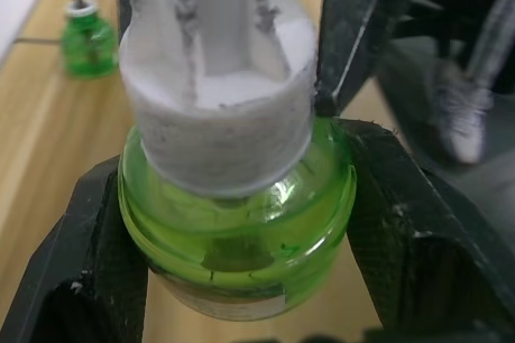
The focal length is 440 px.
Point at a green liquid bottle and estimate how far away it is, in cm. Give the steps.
Position in the image: (241, 258)
Edge pixels: (127, 228), (348, 216)
Size in pixels = sqrt((348 - 127)**2 + (228 - 216)**2) = 221 px
Physical size ~ 3.7 cm
Distance from the camera = focal length * physical size / size in pixels = 440 * 3.7 / 221 = 7.4 cm
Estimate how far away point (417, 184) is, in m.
0.07
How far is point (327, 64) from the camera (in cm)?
6.8
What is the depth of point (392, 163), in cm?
7.3
